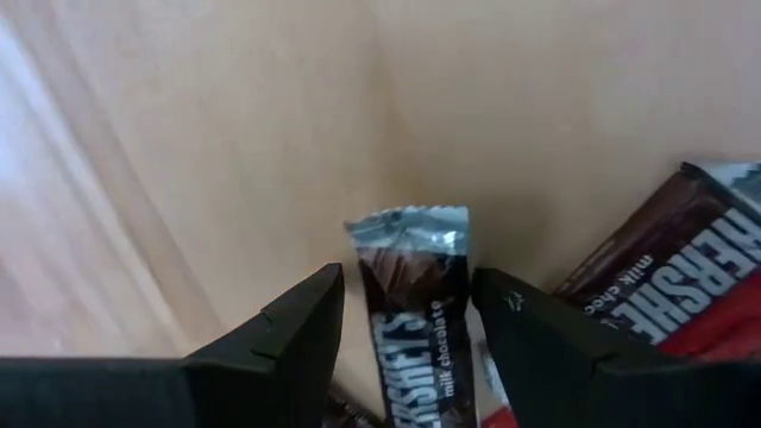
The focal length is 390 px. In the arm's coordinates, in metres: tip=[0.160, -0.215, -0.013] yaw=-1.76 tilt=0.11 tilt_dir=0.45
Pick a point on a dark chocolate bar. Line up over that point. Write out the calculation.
Dark chocolate bar: pixel (415, 310)
Going straight down, the gripper lands at: (418, 284)
Error right in the picture: about -0.002 m
Error up in the picture: about -0.001 m
Picture right, in the arm's axes = (cos(yaw), sin(yaw)) = (cos(-1.76), sin(-1.76)) = (-0.188, -0.982)
Picture up, in the arm's axes = (-sin(yaw), cos(yaw)) = (0.982, -0.188)
Move = error right * picture right + error up * picture up = -0.002 * (-0.188, -0.982) + (-0.001) * (0.982, -0.188) = (-0.001, 0.002) m
Goal = tip + move = (0.160, -0.215) + (-0.001, 0.002) = (0.159, -0.213) m
Distance to move = sqrt((-0.001)^2 + 0.002^2) = 0.002 m
Lined up before the move (within 0.02 m)? 0.002 < 0.02, so yes
